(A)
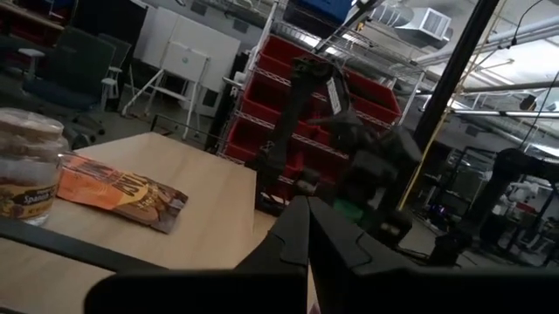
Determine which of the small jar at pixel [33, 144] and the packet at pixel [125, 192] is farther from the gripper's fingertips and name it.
the packet
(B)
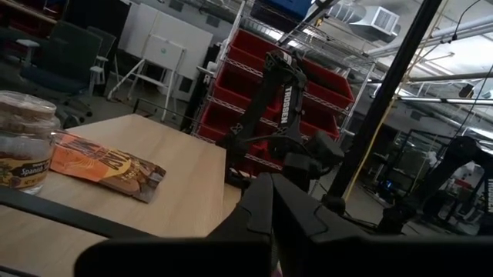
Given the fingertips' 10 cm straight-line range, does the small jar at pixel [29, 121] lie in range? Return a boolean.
false
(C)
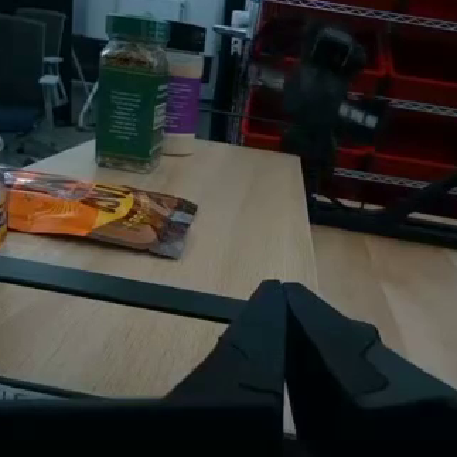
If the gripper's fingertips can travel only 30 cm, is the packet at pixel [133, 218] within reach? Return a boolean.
true
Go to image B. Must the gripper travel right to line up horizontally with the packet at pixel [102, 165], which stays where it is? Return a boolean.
false
